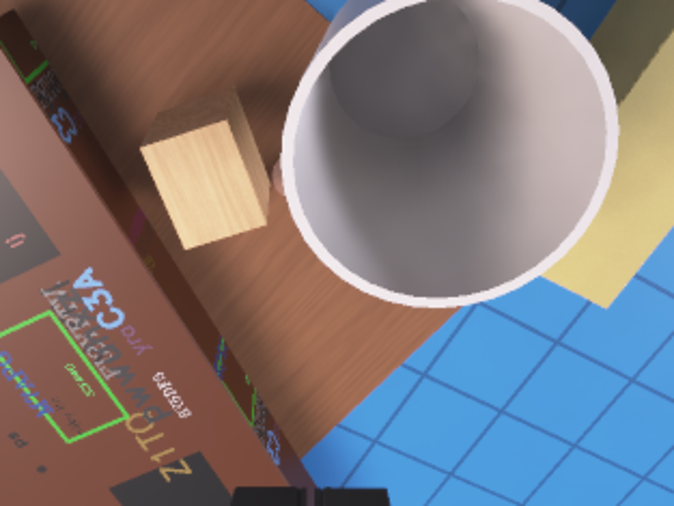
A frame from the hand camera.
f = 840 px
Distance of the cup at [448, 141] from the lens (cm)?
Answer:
30cm or so.
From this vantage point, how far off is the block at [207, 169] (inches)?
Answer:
Its depth is about 11in.
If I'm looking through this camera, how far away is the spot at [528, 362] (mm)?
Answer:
Its depth is about 370mm.
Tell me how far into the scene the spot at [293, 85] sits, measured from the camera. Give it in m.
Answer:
The depth is 0.31m.
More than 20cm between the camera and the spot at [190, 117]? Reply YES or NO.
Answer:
YES
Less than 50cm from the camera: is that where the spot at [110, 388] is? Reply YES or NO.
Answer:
YES
